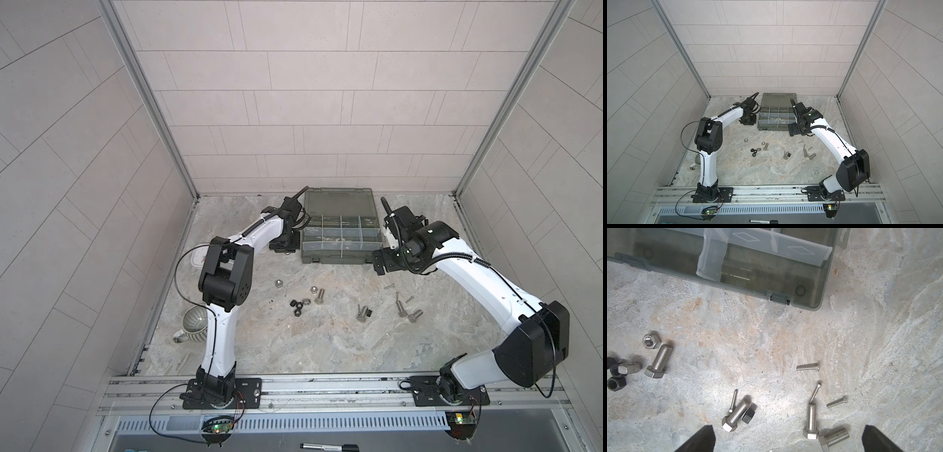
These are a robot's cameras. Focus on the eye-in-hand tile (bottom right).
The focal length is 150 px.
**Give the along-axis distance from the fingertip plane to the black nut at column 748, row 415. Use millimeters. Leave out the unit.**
111

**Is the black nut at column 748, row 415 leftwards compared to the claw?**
Yes.

